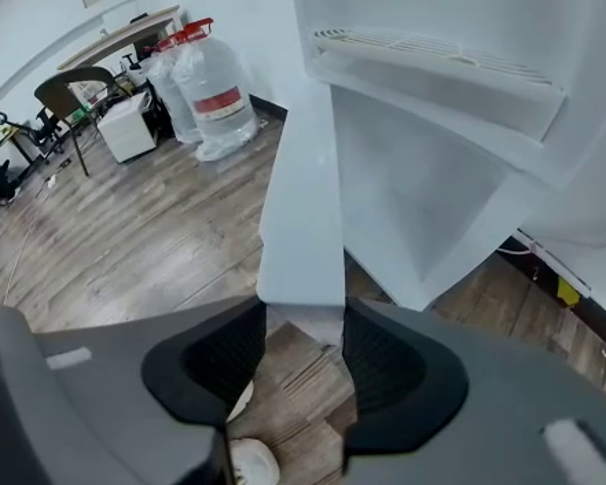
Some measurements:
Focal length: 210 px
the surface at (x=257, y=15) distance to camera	47.2 centimetres
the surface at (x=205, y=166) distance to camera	76.6 centimetres
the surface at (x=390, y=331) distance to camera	6.9 centimetres
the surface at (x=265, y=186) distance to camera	65.2 centimetres
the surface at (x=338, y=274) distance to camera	10.2 centimetres
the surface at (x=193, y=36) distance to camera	44.6 centimetres
